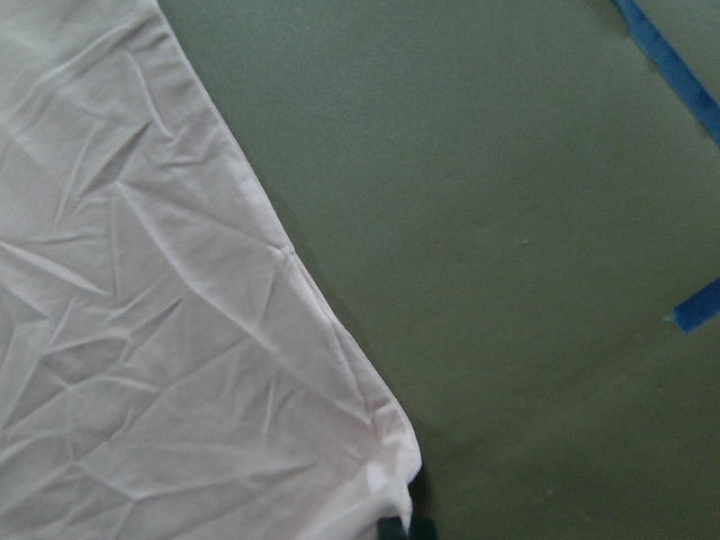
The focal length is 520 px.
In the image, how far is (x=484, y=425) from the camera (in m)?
0.191

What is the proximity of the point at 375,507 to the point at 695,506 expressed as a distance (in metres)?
0.113

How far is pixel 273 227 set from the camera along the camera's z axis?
0.671 feet

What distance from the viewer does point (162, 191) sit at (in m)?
0.211

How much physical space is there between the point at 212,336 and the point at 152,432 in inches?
1.68

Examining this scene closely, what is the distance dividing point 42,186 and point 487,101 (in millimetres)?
186

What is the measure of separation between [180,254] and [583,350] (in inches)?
6.24

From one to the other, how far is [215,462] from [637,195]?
7.45 inches

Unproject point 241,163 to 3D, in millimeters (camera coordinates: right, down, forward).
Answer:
(-48, -42, 210)

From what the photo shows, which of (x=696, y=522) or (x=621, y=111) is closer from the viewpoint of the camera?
(x=696, y=522)

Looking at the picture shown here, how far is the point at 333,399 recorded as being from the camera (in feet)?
0.637

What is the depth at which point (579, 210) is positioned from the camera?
199 mm

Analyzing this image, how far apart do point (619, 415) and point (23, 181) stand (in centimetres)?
25.2

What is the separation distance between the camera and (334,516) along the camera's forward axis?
0.609ft

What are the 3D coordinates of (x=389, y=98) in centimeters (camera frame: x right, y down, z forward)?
(1.1, -6.9, 21.0)

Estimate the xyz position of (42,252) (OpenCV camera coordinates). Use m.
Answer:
(-0.130, -0.006, 0.212)

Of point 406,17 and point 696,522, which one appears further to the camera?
point 406,17

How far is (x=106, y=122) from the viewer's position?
217mm

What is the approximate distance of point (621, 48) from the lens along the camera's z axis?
20.6 centimetres

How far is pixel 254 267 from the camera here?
203mm

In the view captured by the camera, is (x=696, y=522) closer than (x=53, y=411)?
Yes
